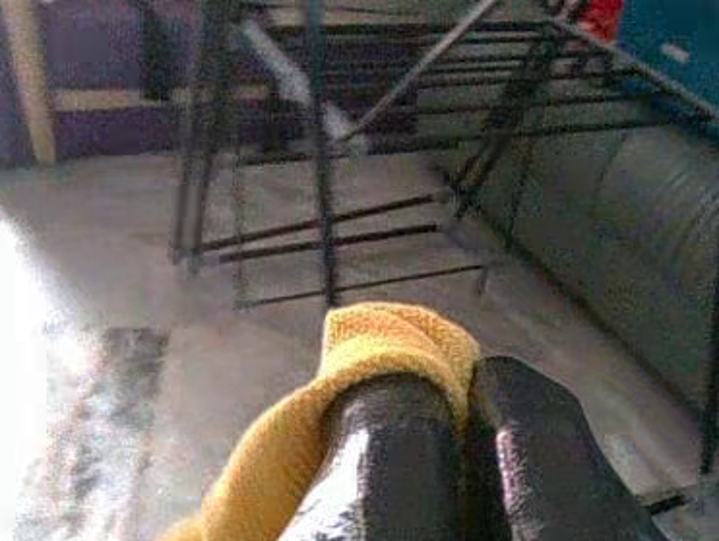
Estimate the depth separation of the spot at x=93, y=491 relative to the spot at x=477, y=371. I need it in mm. about 883 mm
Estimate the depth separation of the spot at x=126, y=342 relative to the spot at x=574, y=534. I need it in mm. about 1148 mm
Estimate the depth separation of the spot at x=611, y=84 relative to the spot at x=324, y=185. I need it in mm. about 404 mm
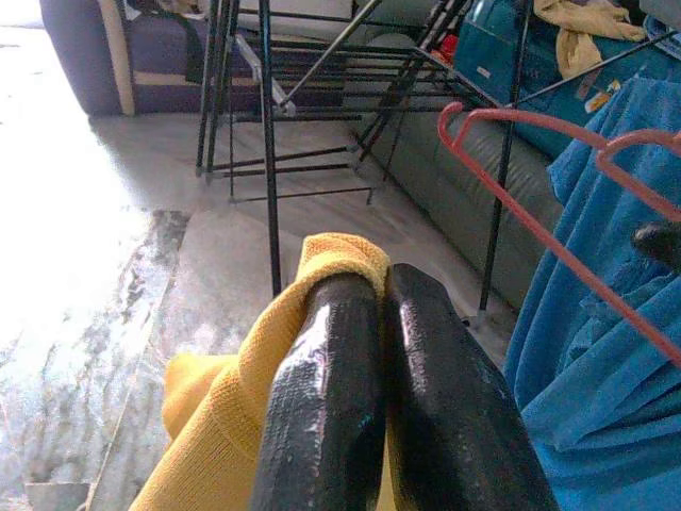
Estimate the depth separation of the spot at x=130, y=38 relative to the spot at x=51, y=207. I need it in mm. about 230 mm
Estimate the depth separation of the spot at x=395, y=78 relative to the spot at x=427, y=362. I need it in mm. about 1114 mm
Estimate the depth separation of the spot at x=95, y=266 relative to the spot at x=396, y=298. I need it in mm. about 921 mm
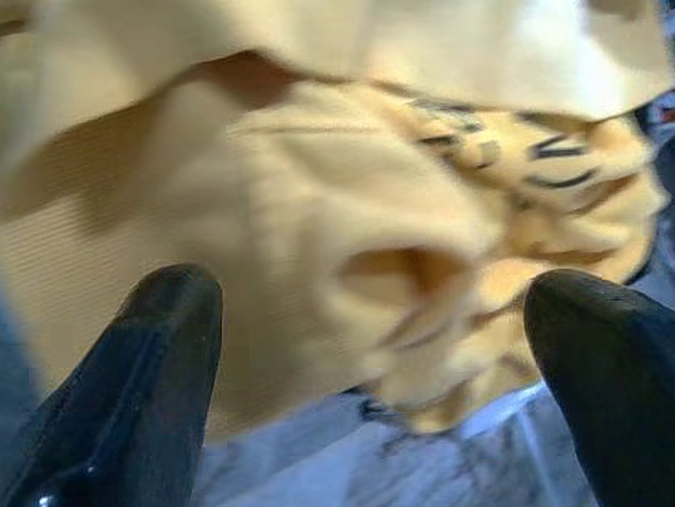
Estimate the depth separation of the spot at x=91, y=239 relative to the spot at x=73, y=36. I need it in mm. about 29 mm
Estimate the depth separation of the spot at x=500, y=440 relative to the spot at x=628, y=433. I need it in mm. about 998 mm
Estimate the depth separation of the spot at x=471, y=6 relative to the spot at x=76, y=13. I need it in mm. about 65 mm
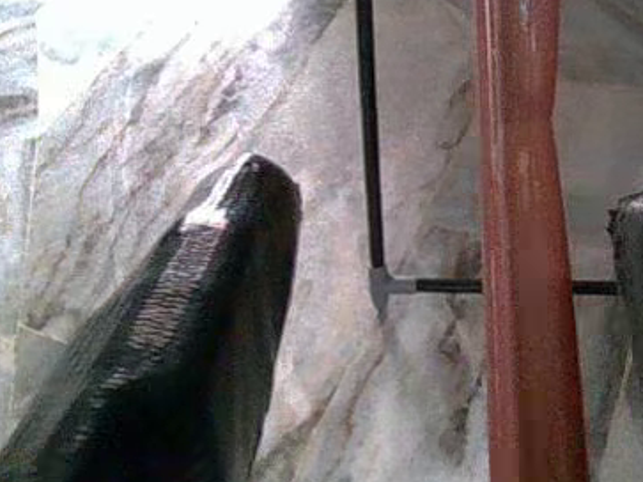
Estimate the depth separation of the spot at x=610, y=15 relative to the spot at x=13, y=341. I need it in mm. about 160 mm
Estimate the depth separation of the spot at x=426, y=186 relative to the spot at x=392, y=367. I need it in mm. about 124 mm
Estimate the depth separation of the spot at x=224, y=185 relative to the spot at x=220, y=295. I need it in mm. about 26 mm
